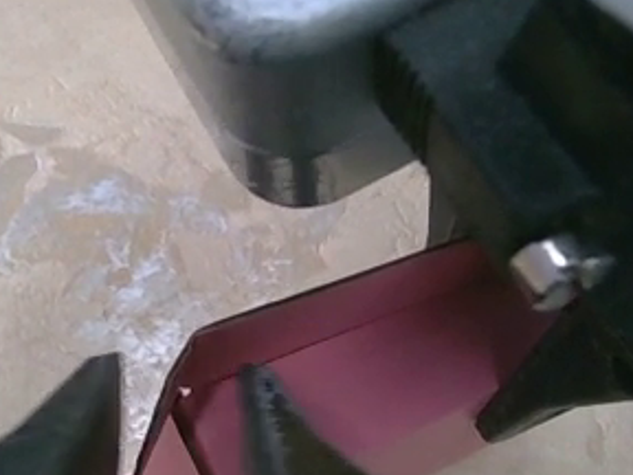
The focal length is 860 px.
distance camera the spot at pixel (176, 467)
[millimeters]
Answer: approximately 164mm
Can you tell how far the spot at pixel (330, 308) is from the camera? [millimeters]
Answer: approximately 165mm
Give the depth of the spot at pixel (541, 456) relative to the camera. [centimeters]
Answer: approximately 27cm
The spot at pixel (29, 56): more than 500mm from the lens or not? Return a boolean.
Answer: false
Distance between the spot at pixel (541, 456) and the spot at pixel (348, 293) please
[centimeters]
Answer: approximately 13cm
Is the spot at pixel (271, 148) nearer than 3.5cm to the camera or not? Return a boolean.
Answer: false
